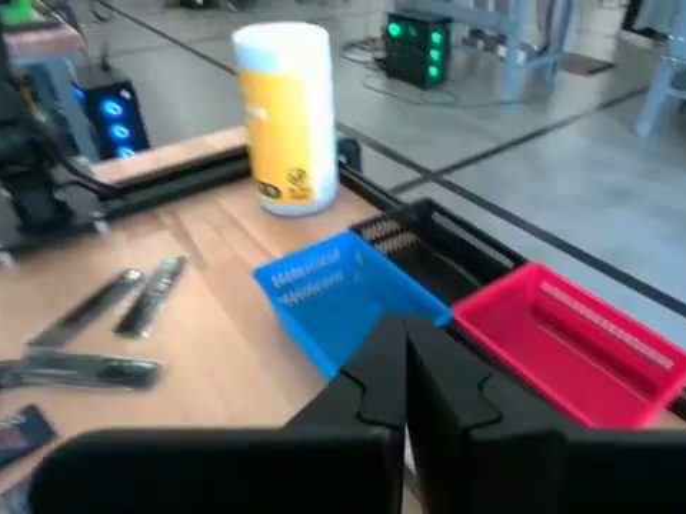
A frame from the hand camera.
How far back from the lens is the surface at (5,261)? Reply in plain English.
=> As far as I can tell, the surface at (5,261) is 54.1 cm from the camera.
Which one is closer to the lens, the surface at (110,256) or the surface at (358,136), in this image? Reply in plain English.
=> Of the surface at (110,256) and the surface at (358,136), the one in front from the camera's view is the surface at (110,256).
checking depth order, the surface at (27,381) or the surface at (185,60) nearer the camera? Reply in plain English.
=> Comparing the surface at (27,381) with the surface at (185,60), the nearer to the camera is the surface at (27,381).
